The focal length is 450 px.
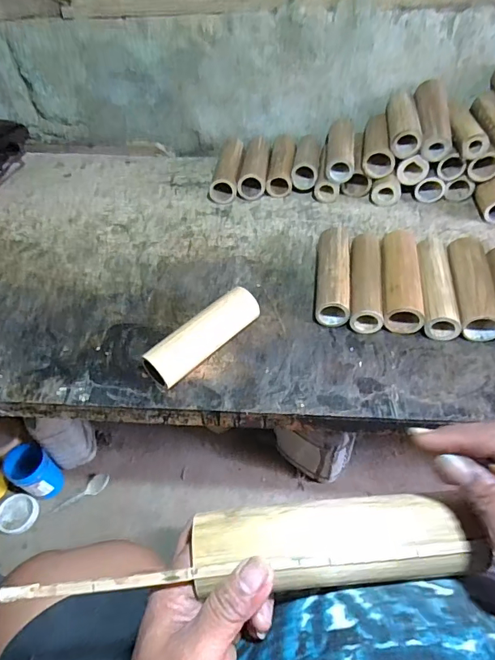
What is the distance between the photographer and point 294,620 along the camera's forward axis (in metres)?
0.278

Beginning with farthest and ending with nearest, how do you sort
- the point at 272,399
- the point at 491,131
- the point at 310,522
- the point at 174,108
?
the point at 174,108
the point at 491,131
the point at 272,399
the point at 310,522

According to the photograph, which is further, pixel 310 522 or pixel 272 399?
pixel 272 399

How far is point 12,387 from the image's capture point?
0.628 meters

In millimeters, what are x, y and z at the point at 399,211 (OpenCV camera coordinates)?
(296, -230, 868)

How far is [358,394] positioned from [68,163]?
2.794 feet

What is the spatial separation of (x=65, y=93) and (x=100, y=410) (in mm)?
759

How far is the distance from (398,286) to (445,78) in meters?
0.518

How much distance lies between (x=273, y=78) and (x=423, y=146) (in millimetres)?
342

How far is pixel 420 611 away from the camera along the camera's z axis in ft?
0.843

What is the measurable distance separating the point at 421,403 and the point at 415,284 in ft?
0.592

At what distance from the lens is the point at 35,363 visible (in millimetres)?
653

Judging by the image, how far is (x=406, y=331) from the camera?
0.652 m

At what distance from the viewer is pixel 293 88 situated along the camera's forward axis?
36.35 inches

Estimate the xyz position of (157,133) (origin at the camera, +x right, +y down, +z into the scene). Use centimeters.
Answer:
(-20.6, -45.1, 102.4)

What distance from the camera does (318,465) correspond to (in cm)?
98.7

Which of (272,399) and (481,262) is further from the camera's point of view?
(481,262)

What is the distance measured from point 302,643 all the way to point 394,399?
1.236ft

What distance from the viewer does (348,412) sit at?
578 millimetres

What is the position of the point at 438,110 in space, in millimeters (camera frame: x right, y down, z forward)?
(351, -406, 822)

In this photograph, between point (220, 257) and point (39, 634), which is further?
point (220, 257)

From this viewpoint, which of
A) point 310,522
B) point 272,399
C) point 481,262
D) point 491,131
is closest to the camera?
point 310,522

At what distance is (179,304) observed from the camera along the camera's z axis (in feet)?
2.358
